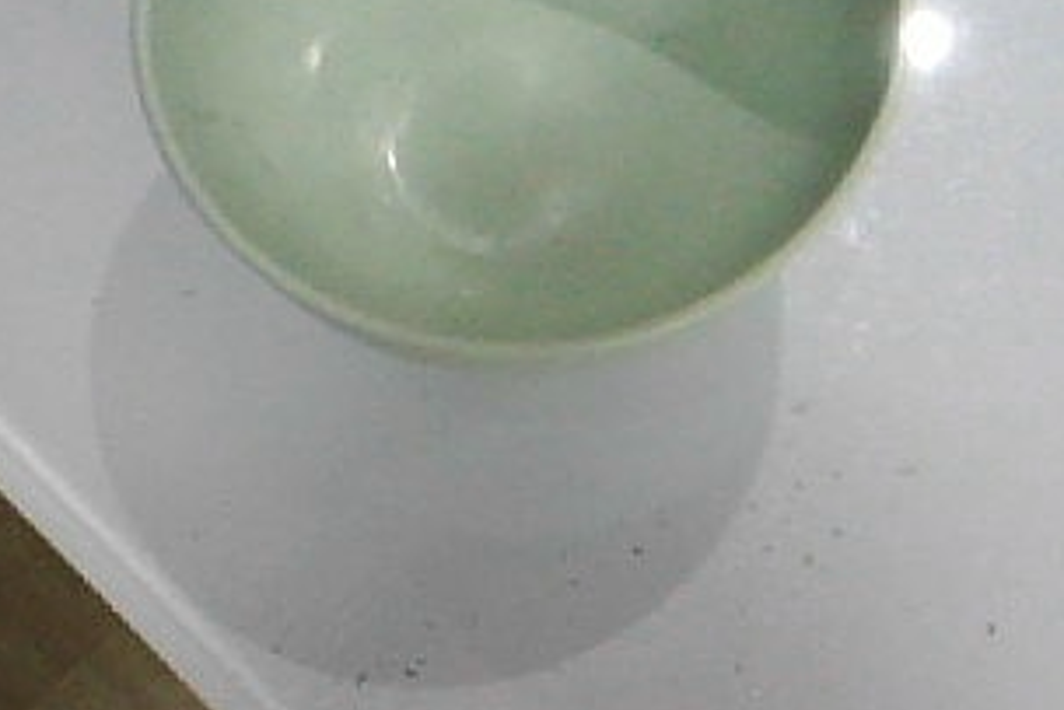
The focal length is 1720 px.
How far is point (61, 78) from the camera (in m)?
0.365
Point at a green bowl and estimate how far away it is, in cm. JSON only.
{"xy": [519, 1], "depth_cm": 35.7}
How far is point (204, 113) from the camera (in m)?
0.302
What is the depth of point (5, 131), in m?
0.362
